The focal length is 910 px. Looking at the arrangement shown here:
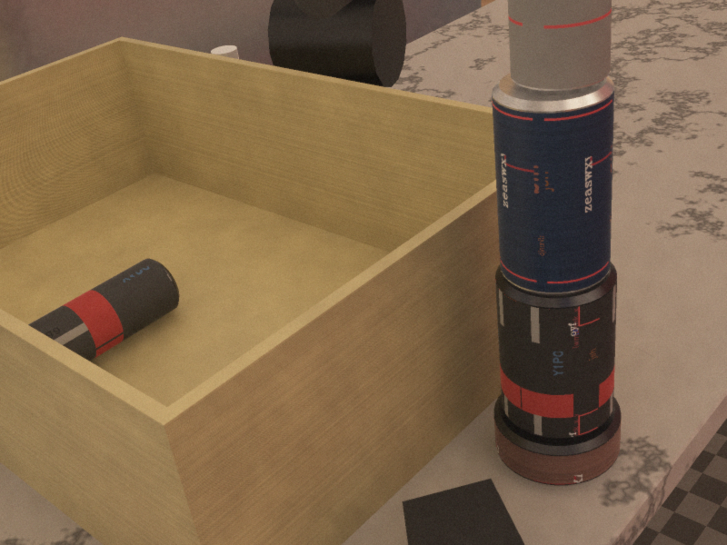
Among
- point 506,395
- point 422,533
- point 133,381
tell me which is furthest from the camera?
point 133,381

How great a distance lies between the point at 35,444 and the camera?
0.607 meters

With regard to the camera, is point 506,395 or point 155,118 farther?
point 155,118

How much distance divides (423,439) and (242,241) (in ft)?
1.277

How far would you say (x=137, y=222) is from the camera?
1010 mm

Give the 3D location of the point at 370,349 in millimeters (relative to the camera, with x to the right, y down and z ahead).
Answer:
(4, 46, 551)

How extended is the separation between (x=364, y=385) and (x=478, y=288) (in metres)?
0.119

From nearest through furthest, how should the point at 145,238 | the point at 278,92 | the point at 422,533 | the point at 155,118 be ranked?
1. the point at 422,533
2. the point at 278,92
3. the point at 145,238
4. the point at 155,118

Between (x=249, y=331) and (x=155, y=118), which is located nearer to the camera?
(x=249, y=331)

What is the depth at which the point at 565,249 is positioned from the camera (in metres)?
0.517

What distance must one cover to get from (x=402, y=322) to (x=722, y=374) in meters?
0.272

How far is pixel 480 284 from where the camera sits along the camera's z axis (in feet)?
2.055

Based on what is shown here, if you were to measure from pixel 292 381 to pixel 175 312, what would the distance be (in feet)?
1.193

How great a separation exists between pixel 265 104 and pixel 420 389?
415 mm

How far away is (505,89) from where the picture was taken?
0.498m

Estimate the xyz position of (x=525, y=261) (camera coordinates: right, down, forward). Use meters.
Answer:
(0.094, -0.007, 0.530)

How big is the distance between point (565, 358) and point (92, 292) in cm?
42.8

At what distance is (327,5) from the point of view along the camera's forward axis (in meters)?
0.893

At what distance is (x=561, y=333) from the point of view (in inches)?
21.45

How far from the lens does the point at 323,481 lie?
552 millimetres

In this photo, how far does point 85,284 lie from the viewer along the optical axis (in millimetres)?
907

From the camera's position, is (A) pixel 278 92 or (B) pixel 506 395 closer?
(B) pixel 506 395

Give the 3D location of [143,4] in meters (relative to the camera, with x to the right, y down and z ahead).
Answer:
(-0.306, -0.372, 1.268)
